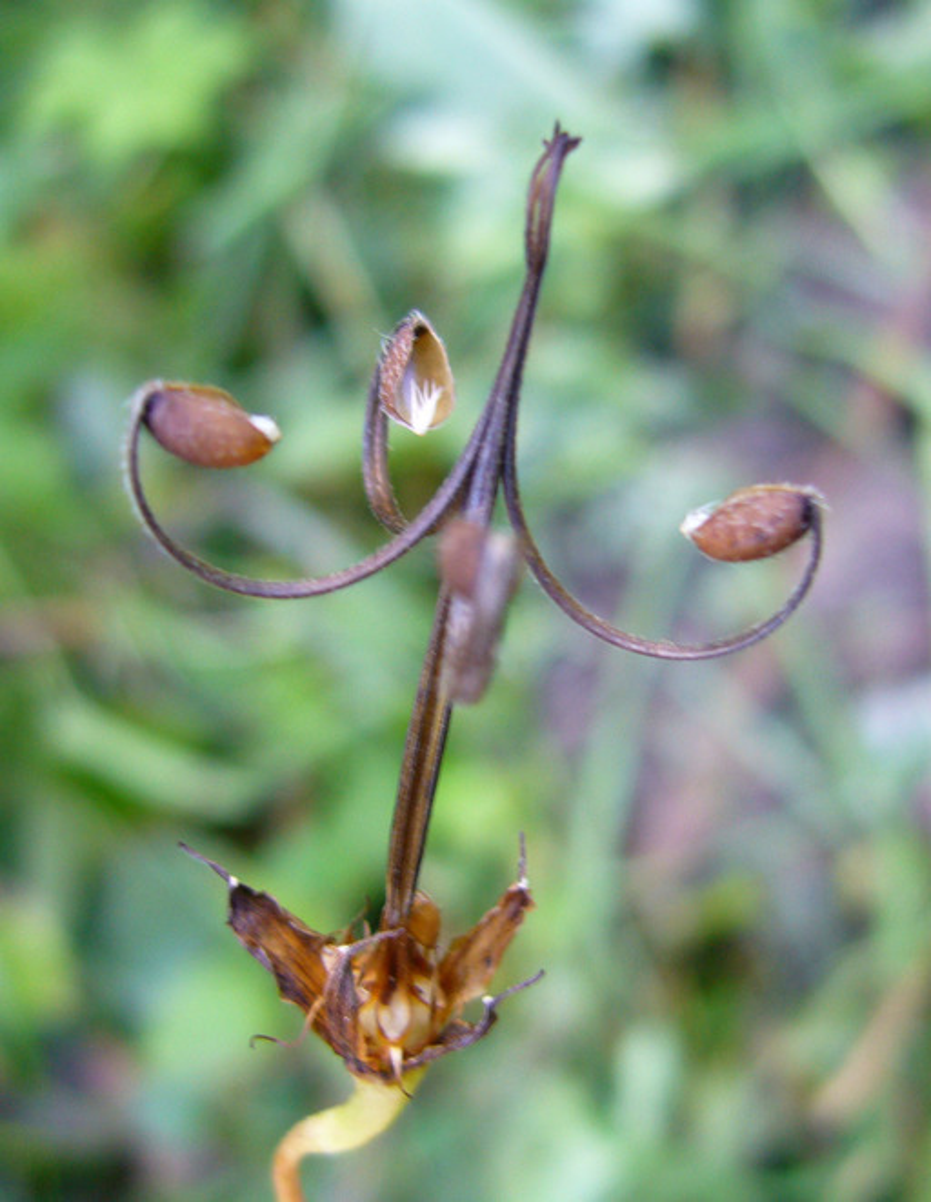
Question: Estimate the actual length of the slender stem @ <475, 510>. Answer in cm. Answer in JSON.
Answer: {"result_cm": 2.4}

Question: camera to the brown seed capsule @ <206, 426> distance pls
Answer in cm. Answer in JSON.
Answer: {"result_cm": 5.8}

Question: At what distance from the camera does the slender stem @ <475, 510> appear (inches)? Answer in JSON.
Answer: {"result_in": 2.3}

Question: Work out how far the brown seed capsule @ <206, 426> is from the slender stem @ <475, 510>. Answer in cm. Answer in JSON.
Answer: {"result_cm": 0.8}

